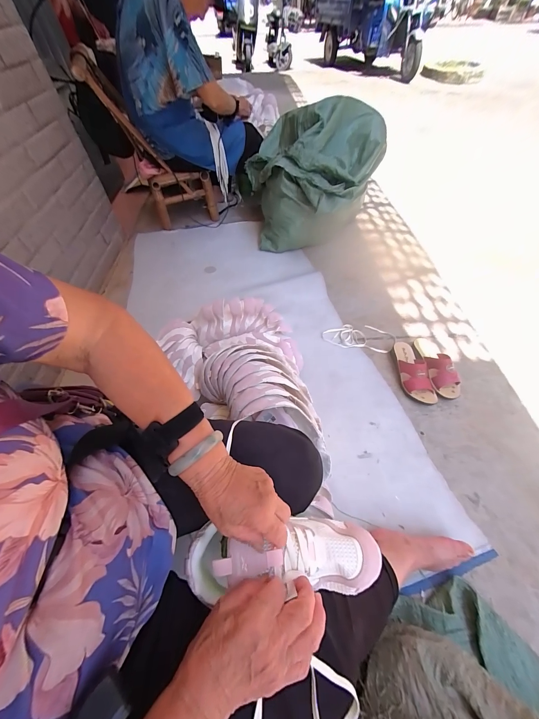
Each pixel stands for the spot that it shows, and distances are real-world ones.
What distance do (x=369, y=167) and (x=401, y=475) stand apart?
1.140m

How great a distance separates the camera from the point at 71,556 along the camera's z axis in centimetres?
22.0

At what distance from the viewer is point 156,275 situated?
118.6 centimetres

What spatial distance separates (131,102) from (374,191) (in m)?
1.300

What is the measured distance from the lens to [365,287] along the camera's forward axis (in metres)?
1.089

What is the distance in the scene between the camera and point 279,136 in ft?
3.795

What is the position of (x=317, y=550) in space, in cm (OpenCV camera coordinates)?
(5.5, 22.2, 31.0)

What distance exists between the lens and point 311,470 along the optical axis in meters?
0.379

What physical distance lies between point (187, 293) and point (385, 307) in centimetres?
80.8

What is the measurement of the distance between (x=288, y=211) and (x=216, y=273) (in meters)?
0.398

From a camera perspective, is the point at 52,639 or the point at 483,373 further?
the point at 483,373

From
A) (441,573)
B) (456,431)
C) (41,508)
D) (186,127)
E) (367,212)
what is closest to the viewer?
(41,508)

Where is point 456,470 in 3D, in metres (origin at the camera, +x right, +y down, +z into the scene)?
(0.499, 0.295, 0.711)

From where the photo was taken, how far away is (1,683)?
0.577ft

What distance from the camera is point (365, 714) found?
413 mm

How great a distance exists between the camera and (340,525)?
35.4 centimetres

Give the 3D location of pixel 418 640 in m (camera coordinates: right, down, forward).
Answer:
(0.255, 0.483, 0.458)

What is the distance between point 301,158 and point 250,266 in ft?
1.468

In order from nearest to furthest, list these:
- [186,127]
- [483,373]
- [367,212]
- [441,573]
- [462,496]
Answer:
1. [441,573]
2. [462,496]
3. [483,373]
4. [186,127]
5. [367,212]

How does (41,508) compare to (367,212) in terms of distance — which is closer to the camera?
(41,508)

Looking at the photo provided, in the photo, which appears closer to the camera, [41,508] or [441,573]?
[41,508]

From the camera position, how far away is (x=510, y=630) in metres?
0.531

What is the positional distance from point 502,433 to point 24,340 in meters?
1.069
